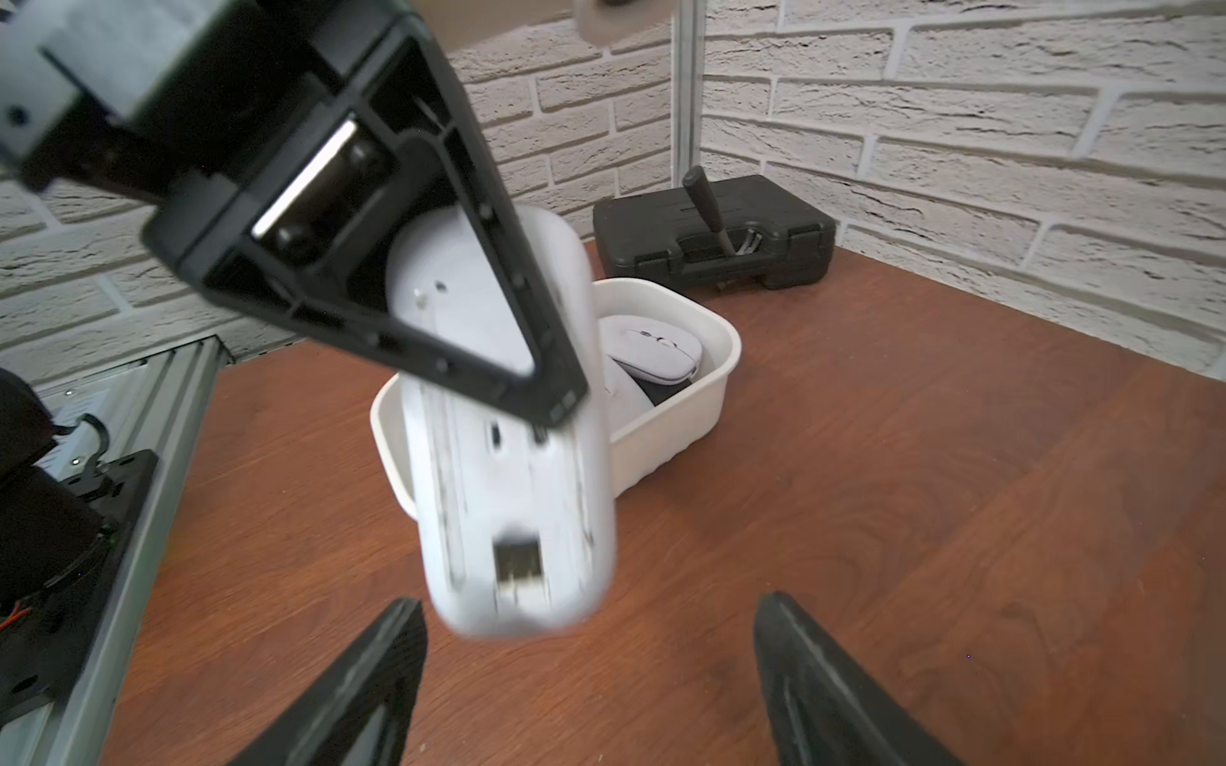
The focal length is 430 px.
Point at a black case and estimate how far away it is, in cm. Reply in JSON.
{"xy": [658, 243], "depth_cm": 46.1}
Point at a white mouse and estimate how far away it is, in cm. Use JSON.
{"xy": [658, 352], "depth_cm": 34.0}
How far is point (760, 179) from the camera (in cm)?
57.6
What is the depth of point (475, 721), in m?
0.212
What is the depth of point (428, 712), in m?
0.218
